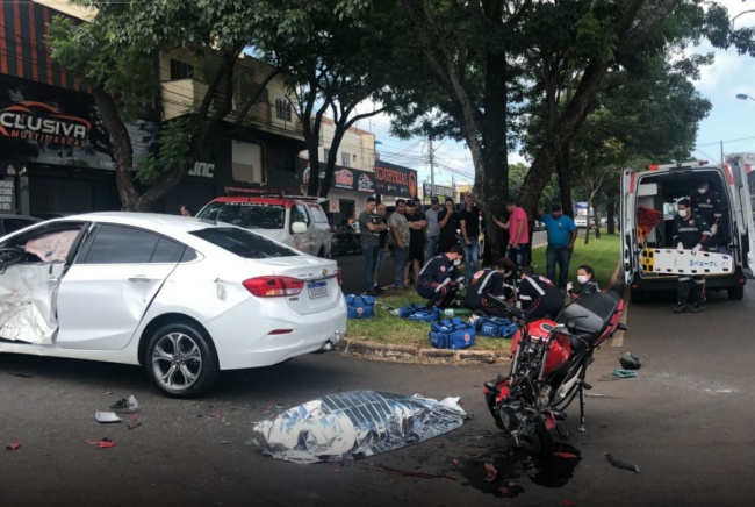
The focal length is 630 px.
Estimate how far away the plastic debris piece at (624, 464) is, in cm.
407.4
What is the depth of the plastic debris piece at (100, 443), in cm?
430.3
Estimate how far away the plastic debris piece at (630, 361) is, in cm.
675.0
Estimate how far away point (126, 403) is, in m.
5.098
